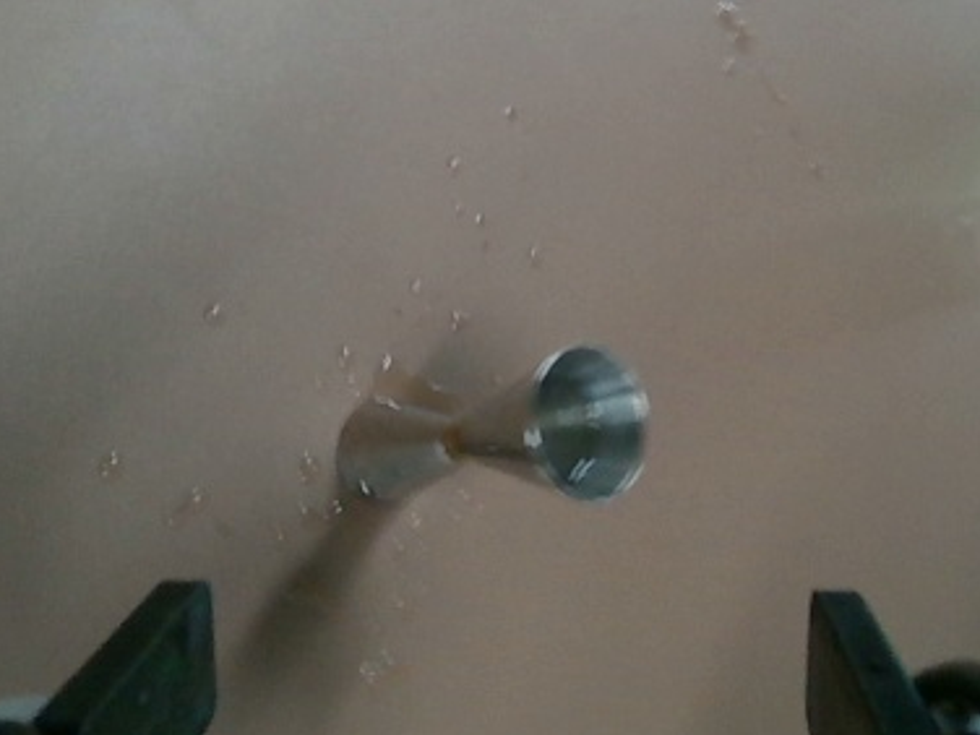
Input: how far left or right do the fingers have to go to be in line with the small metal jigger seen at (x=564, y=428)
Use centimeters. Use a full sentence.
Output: To be in line with the small metal jigger seen at (x=564, y=428), the fingertips should slide 0.6cm to the right.
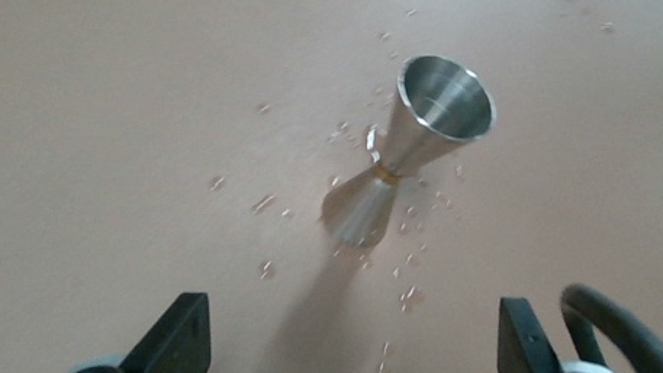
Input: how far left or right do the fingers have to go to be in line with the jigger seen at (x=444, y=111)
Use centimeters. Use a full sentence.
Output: To be in line with the jigger seen at (x=444, y=111), the fingertips should slide 3.7cm to the right.
